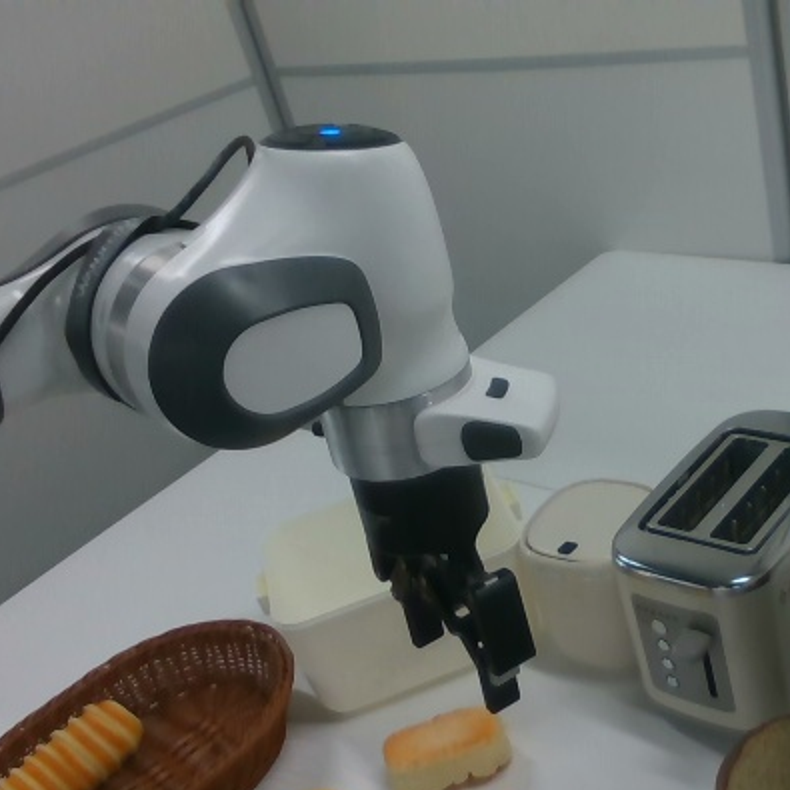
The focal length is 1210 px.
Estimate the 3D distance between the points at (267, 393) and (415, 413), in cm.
9.5
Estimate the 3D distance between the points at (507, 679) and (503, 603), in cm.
6.5
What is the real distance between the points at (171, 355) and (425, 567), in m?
0.229
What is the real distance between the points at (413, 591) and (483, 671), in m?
0.097
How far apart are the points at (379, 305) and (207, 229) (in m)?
0.087
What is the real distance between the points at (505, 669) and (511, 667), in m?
0.004
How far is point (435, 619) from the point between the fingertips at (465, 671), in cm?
4.6
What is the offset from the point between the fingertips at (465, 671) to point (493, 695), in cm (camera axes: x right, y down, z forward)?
2.1, 0.7, -4.8
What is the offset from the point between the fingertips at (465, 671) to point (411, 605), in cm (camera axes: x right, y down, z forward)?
-3.6, -4.1, 1.1
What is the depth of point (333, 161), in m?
0.565
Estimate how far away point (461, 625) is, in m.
0.705
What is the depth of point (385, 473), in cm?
64.7
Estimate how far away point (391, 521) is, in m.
0.672
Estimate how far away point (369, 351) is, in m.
0.588
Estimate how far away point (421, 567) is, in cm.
72.3
